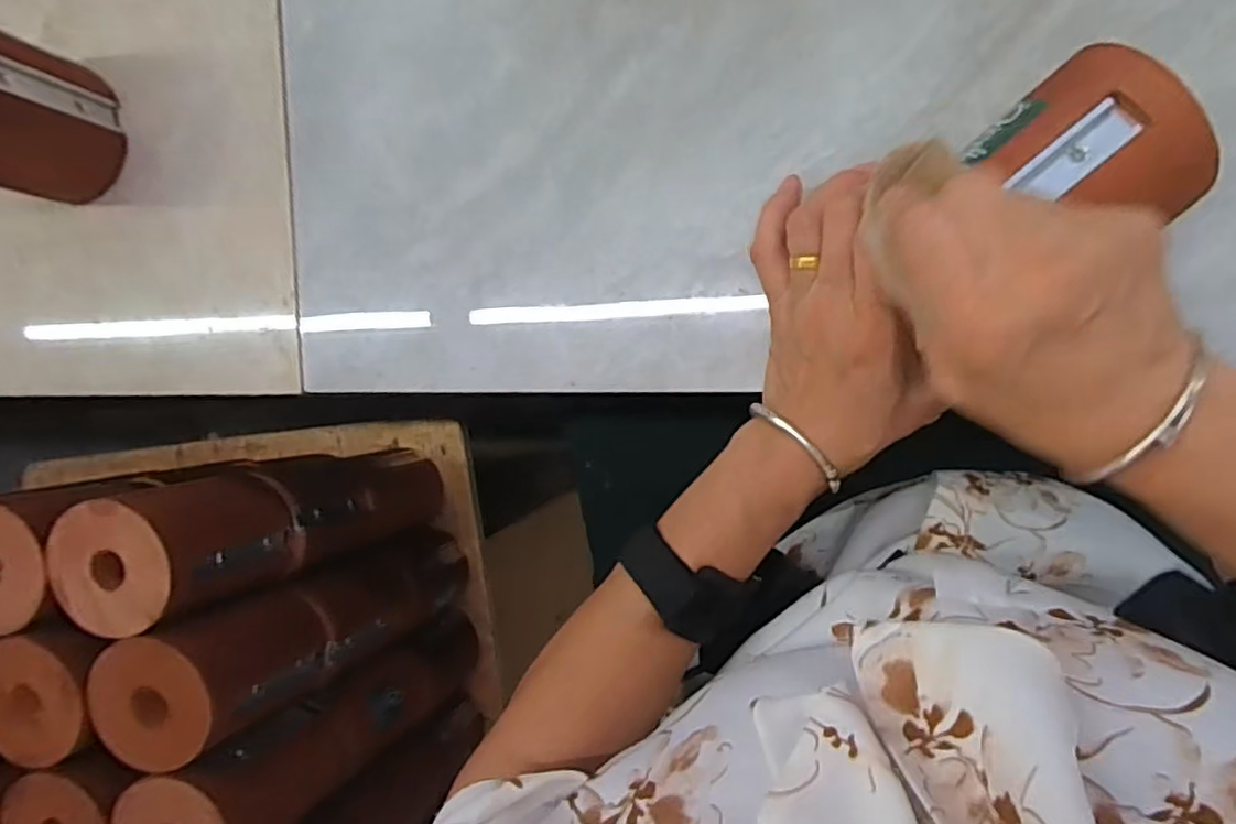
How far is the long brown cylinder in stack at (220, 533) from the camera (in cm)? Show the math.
Edges: (49, 588), (431, 462)
Physical span ≈ 30.5 cm
Apparent span = sqrt((431 - 49)^2 + (588 - 462)^2) = 402 px
Focal length ≈ 710 px
Depth = focal length * physical span / apparent span = 710 * 30.5 / 402 = 53.9 cm
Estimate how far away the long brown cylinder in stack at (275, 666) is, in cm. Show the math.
Edges: (91, 725), (466, 585)
Physical span ≈ 30.3 cm
Apparent span = sqrt((466 - 91)^2 + (725 - 585)^2) = 400 px
Depth = focal length * physical span / apparent span = 710 * 30.3 / 400 = 53.8 cm
